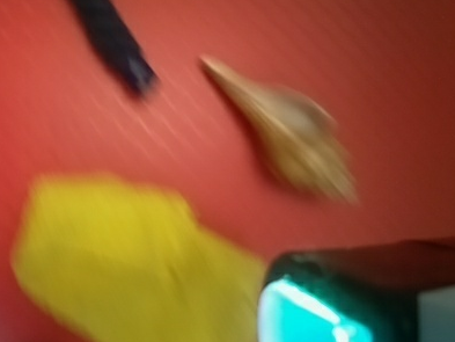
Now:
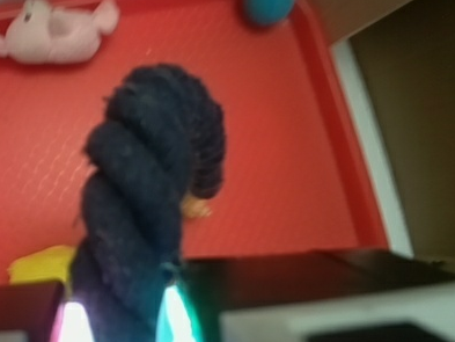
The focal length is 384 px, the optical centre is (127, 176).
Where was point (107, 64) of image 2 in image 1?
out of view
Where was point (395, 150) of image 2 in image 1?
out of view
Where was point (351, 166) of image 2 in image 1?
out of view
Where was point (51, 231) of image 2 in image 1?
[107, 154]
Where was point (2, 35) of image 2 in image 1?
out of view
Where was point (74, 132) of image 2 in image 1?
[175, 23]
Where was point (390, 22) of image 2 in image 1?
out of view
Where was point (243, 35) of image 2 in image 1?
out of view
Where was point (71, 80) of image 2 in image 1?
out of view
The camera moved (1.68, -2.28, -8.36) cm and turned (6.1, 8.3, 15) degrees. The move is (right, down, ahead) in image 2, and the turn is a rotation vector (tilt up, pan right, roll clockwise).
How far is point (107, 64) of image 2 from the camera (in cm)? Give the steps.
Same point in image 1: out of view, so can't triangulate
Depth ≈ 28.1 cm
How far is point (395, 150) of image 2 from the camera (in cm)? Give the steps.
Same point in image 1: out of view, so can't triangulate
Depth ≈ 32.2 cm
